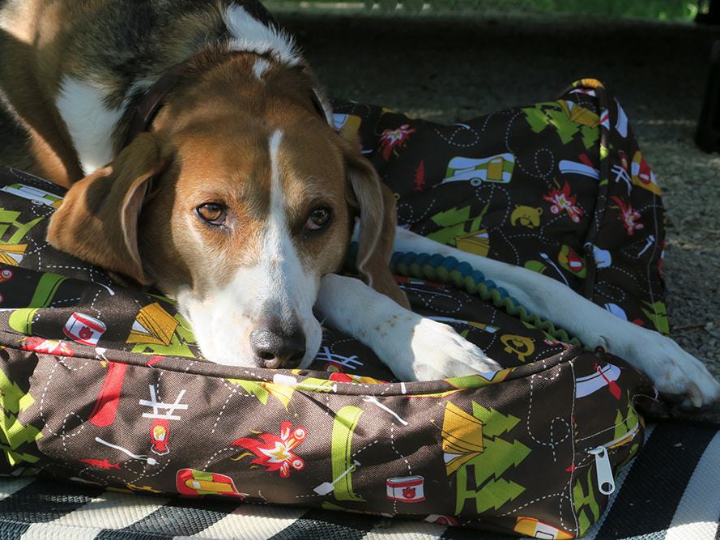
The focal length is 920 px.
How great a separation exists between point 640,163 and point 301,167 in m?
1.93

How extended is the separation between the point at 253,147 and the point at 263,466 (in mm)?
907

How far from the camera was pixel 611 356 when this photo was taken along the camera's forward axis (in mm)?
2473

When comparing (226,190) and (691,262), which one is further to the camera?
(691,262)

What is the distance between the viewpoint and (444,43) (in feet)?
29.4

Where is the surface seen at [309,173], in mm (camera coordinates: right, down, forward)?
(-144, -276, 2624)

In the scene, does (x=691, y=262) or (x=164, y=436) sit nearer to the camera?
(x=164, y=436)

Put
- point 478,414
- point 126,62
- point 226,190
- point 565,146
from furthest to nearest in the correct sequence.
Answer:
point 565,146, point 126,62, point 226,190, point 478,414

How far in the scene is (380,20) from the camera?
33.2 feet

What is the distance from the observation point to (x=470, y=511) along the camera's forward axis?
2.15 m

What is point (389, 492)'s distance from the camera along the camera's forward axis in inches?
84.0

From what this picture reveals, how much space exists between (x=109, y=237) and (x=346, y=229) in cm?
71

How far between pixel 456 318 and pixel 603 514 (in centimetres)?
76

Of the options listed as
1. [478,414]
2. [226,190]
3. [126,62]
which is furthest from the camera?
[126,62]

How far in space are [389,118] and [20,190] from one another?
171cm

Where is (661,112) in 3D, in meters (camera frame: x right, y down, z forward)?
(2.25, -1.17, 6.83)

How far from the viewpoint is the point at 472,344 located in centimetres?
244

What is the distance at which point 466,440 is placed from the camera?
6.86 ft

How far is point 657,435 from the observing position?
8.69 ft

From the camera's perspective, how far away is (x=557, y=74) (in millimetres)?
7788

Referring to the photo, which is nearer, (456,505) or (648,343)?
(456,505)

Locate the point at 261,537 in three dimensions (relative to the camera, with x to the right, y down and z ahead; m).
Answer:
(-0.23, 0.63, 2.16)

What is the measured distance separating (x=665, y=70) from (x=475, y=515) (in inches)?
265
